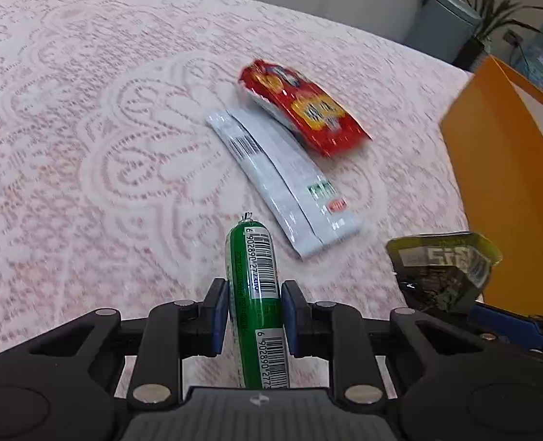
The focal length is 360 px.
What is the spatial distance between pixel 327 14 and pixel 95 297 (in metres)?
1.549

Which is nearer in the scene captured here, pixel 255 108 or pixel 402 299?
pixel 402 299

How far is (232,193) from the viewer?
24.7 cm

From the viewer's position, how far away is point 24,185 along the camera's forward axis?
19.6cm

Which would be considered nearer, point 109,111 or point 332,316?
point 332,316

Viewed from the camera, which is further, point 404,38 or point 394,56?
point 404,38

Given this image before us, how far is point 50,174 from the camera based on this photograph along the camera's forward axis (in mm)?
208

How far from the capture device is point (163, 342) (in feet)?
0.266

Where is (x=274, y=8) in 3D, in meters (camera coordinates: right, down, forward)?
(0.006, -0.295, 0.442)

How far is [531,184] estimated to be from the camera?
24.1 cm

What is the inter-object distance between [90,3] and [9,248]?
32.3 centimetres

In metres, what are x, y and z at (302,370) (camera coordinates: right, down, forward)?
(0.018, 0.086, 0.194)

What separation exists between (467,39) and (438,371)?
5.343ft

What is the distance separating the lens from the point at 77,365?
6.4 centimetres

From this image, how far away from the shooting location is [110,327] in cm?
8.6

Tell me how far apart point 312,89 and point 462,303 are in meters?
0.219

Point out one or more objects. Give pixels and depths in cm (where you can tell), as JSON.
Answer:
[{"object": "green sausage stick", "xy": [257, 267], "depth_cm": 14.2}, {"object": "orange box", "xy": [523, 195], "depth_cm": 24.8}, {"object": "pink lace cloth", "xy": [40, 122]}, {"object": "packet", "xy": [441, 267], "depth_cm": 17.9}]

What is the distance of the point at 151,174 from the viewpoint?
0.765 feet
